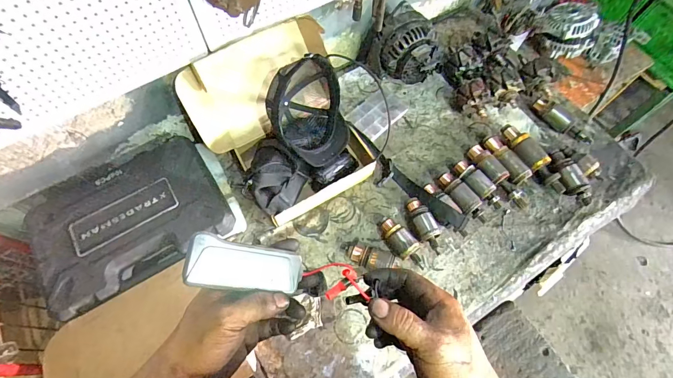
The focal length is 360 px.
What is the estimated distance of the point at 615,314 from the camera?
129.1cm

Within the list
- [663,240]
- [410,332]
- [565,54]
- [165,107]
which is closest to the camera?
[410,332]

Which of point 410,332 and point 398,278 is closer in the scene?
point 410,332

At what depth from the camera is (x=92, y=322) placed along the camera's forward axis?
2.184ft

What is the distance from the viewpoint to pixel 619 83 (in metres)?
1.228

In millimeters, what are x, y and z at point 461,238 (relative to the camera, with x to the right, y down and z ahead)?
(288, 113, 833)

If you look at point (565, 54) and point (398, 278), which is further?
point (565, 54)

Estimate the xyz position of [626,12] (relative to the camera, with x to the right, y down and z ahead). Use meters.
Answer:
(0.949, -0.578, 1.181)

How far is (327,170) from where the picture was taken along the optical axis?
0.814 metres

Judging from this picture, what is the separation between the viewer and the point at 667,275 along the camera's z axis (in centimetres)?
136.8

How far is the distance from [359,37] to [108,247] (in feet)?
2.633

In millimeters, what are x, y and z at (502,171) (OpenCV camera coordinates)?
(396, -43, 862)

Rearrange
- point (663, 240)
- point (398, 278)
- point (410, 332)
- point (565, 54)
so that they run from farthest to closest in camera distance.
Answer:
point (663, 240) > point (565, 54) > point (398, 278) > point (410, 332)

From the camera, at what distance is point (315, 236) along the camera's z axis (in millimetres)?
824

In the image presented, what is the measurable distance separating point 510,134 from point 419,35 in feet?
1.116

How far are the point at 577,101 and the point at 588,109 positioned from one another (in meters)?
0.051

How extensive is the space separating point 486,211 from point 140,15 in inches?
31.65

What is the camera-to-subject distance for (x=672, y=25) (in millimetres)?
1199

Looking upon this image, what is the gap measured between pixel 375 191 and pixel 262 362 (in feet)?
1.464

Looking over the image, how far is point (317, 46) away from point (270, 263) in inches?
23.78

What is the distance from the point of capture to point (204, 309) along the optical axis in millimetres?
321

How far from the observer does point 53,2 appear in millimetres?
514

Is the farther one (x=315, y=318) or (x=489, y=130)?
(x=489, y=130)
